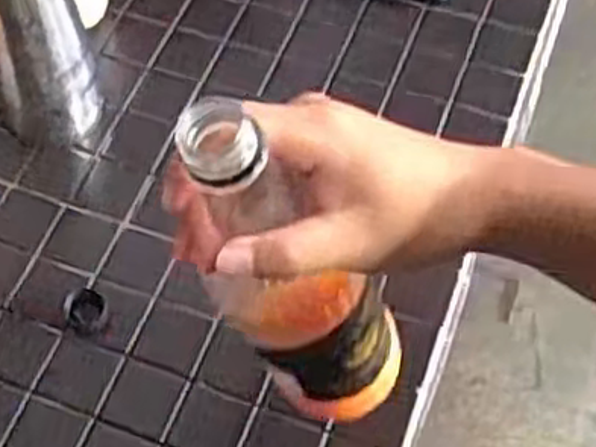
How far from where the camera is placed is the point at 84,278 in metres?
0.765

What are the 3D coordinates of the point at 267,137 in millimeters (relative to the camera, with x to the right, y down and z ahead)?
(-12, -34, 397)

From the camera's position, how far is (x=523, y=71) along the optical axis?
2.939 ft

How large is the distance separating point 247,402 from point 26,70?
0.302 metres

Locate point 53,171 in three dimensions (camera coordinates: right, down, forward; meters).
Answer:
(-0.207, -0.043, 0.847)

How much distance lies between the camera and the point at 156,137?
0.869m

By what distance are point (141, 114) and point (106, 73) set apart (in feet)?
0.192

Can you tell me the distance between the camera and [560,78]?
1.945m

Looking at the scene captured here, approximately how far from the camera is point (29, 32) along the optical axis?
716mm

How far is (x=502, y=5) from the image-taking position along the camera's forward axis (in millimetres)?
935

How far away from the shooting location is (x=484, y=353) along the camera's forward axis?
64.96 inches

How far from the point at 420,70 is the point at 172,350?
1.110 ft

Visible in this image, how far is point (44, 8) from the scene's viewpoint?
2.410 ft

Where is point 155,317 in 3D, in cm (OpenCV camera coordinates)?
(-10.5, 6.9, 74.4)

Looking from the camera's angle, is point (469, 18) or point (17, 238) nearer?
point (17, 238)

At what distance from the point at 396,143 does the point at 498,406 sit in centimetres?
129.0

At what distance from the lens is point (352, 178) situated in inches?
16.16

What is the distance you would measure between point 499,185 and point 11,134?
1.828ft

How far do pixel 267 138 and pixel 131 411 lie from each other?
1.201 feet

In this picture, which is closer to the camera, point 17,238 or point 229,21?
point 17,238
